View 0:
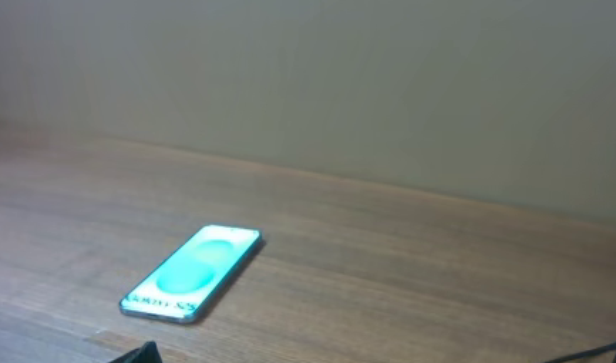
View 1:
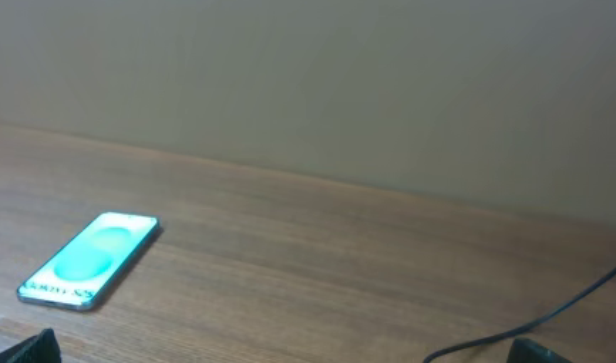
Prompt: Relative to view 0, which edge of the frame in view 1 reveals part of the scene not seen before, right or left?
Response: Right

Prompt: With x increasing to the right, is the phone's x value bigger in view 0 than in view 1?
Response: Yes

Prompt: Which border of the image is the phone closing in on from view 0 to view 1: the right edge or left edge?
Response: Left edge

